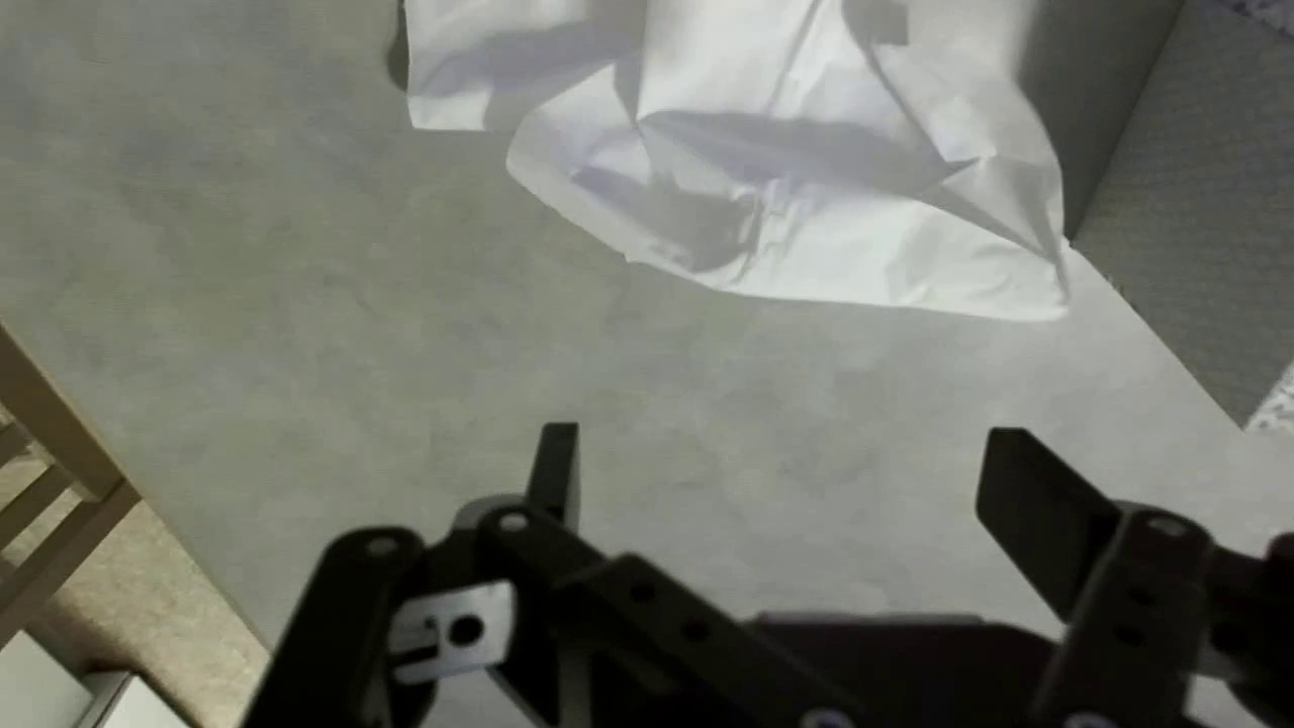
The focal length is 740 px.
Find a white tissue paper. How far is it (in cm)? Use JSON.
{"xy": [752, 143], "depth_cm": 26.4}
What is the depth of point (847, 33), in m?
0.29
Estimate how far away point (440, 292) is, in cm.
37.9
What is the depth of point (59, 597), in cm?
190.2
